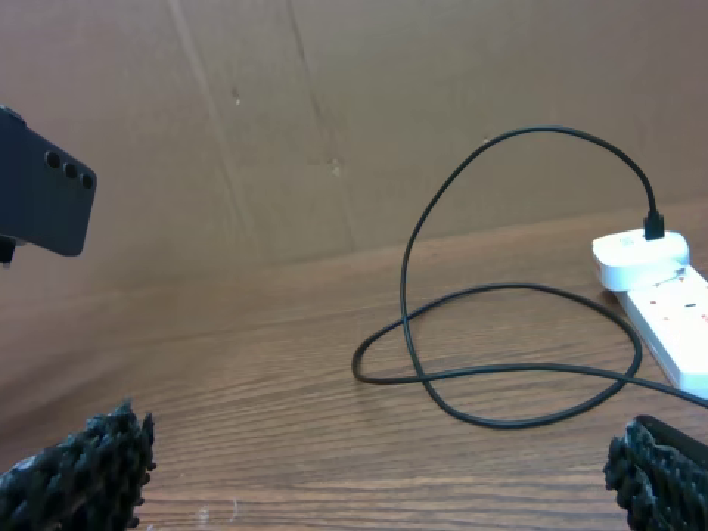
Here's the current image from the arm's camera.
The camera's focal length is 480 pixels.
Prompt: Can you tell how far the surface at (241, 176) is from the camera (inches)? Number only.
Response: 25.6

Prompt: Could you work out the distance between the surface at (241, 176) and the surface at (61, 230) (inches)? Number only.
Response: 12.1

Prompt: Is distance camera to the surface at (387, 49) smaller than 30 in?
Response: yep

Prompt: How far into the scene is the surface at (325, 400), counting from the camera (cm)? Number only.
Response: 39.6

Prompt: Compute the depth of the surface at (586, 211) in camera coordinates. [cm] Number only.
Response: 57.0

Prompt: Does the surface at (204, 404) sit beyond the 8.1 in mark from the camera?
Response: yep

